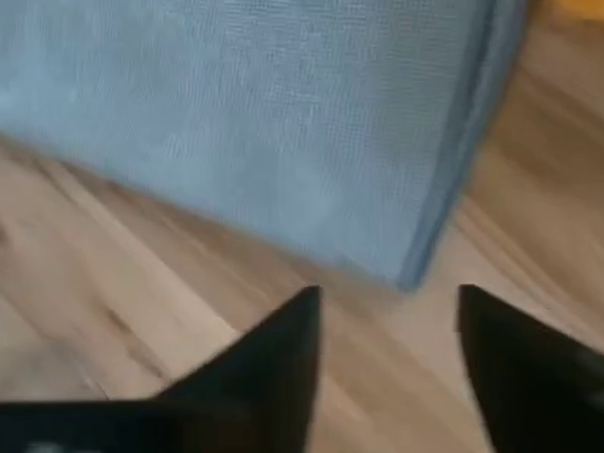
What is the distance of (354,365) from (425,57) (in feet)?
0.43

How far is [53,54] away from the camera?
0.25 meters

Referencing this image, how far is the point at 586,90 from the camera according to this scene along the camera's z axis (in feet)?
0.50

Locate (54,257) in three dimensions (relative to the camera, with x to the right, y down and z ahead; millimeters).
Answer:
(-136, 17, 269)

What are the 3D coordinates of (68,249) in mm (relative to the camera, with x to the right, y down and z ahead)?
(-126, 12, 264)

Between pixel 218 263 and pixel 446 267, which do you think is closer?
pixel 446 267

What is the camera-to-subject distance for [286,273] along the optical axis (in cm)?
21.1

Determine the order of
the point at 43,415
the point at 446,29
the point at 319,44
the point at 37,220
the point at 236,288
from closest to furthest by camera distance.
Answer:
the point at 43,415, the point at 446,29, the point at 319,44, the point at 236,288, the point at 37,220

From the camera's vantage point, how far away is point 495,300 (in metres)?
0.09

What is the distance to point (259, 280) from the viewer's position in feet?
0.71

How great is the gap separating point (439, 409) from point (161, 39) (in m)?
0.21

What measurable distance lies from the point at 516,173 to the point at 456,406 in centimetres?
9.8

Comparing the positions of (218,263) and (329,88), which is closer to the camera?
(329,88)

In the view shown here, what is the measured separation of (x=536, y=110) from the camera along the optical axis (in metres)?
0.16

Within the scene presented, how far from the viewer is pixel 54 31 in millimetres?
250

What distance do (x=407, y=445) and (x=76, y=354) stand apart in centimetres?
18.9

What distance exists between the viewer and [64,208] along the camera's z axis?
26.2cm

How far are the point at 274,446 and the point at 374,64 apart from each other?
0.15m

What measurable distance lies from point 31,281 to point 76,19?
5.77 inches

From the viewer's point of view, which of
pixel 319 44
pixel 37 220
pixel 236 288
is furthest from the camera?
pixel 37 220

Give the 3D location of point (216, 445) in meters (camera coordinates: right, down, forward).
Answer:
(-0.008, 0.021, 0.046)

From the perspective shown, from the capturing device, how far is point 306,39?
194mm
